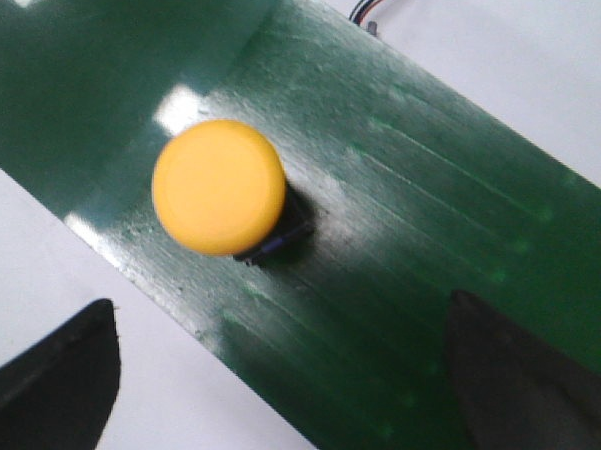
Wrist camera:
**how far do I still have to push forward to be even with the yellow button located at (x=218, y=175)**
2.5cm

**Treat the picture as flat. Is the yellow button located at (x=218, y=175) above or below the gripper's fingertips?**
above

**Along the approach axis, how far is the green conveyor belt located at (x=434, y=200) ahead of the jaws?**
9.3cm

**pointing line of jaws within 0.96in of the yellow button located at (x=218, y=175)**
no

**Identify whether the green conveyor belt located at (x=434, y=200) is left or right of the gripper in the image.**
right

